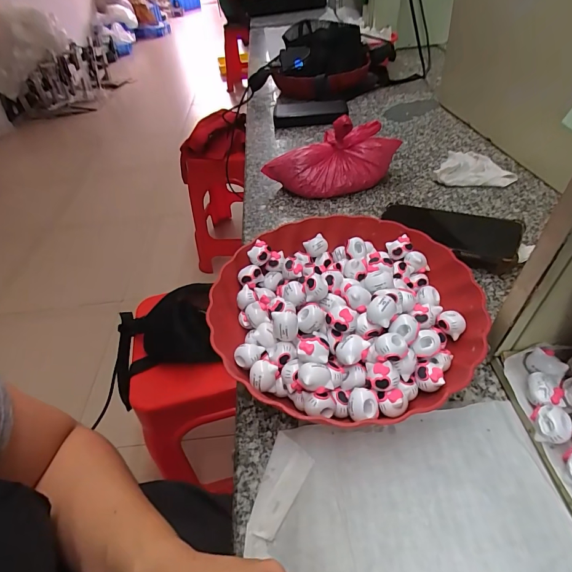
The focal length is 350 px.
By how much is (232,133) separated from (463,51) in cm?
78.0

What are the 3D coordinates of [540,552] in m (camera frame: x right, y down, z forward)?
(0.159, 0.166, 0.218)

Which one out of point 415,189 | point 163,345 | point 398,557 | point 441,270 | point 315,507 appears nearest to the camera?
point 398,557

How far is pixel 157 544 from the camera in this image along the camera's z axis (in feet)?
0.616

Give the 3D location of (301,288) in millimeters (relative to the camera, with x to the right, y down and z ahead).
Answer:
(15, 3, 324)

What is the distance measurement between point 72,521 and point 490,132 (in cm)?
92.0

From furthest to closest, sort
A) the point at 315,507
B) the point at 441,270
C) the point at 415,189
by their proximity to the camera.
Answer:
the point at 415,189 → the point at 441,270 → the point at 315,507

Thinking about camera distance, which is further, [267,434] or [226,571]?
[267,434]

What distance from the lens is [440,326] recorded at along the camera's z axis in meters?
0.318

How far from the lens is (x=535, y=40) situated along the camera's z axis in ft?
3.043

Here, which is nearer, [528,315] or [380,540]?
[380,540]

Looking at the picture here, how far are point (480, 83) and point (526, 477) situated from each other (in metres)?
1.185

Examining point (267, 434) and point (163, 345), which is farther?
point (163, 345)

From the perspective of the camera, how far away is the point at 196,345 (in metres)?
0.650

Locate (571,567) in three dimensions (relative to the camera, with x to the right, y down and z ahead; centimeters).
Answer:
(17.3, 17.0, 21.2)

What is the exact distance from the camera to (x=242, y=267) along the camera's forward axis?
14.79 inches

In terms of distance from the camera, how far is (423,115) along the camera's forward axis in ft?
2.552

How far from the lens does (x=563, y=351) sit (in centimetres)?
28.9

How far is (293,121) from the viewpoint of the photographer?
0.772m

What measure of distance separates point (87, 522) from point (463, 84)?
131.0 centimetres

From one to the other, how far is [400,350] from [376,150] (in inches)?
14.73

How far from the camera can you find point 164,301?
65.7 cm

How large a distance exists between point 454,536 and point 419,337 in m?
0.135
